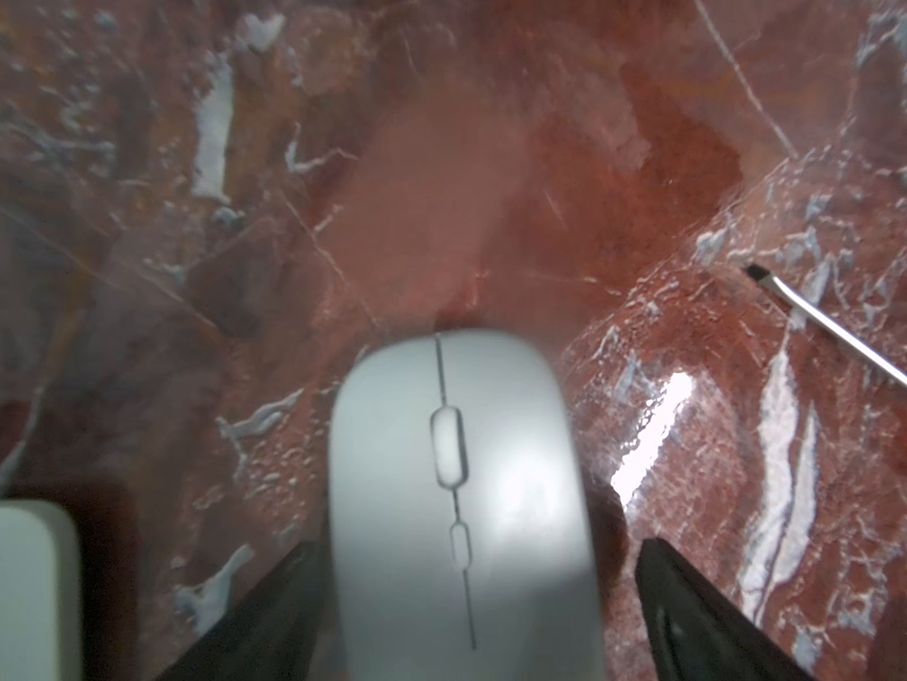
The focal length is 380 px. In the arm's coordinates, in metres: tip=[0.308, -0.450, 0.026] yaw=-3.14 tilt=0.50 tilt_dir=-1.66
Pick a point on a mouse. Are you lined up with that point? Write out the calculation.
Mouse: at (463, 551)
Spot straight below the gripper: (480, 553)
Gap right in the picture ~ -0.004 m
Gap up in the picture ~ 0.007 m
Picture right, in the arm's axes = (cos(yaw), sin(yaw)) = (cos(-3.14), sin(-3.14)) = (-1.000, -0.002)
Picture up, in the arm's axes = (-sin(yaw), cos(yaw)) = (0.002, -1.000)
Move = gap right * picture right + gap up * picture up = -0.004 * (-1.000, -0.002) + 0.007 * (0.002, -1.000) = (0.004, -0.007) m
Goal = tip + move = (0.308, -0.450) + (0.004, -0.007) = (0.312, -0.457) m
Length of the move = sqrt(0.004**2 + (-0.007)**2) = 0.008 m
Lined up (within 0.02 m)? 0.008 < 0.02, so yes
